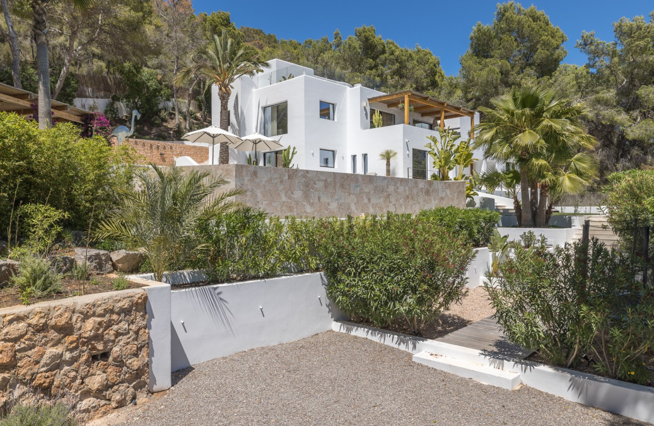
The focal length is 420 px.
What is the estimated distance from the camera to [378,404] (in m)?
5.01

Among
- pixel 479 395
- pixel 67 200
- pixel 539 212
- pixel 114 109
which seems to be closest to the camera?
pixel 479 395

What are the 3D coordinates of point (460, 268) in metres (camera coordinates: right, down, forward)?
(2.27, 0.94, 7.23)

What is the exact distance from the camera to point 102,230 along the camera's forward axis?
678 centimetres

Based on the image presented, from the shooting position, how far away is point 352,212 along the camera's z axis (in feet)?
43.5

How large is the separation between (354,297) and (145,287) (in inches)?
144

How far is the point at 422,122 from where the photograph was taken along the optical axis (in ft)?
87.7

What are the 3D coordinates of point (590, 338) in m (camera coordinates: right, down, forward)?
(3.14, 1.50, 5.09)

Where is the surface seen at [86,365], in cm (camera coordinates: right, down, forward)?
(-258, 164, 444)

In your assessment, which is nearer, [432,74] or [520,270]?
[520,270]

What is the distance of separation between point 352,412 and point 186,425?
6.00 ft

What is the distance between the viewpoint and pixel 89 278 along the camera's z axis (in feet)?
18.4

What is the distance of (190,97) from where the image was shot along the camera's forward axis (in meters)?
34.3

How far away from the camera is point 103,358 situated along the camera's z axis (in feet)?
15.2

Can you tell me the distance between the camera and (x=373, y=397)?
17.0 feet

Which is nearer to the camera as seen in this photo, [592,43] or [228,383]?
[228,383]

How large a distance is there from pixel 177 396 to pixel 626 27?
37126 mm

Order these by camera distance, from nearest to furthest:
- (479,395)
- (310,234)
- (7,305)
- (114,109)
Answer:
(7,305) < (479,395) < (310,234) < (114,109)

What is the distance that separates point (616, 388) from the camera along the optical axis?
16.3 feet

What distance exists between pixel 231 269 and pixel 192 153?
1790 cm

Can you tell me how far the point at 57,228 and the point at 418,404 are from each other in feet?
18.0

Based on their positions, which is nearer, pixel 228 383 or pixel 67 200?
pixel 228 383

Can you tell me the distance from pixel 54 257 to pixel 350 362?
4407 mm
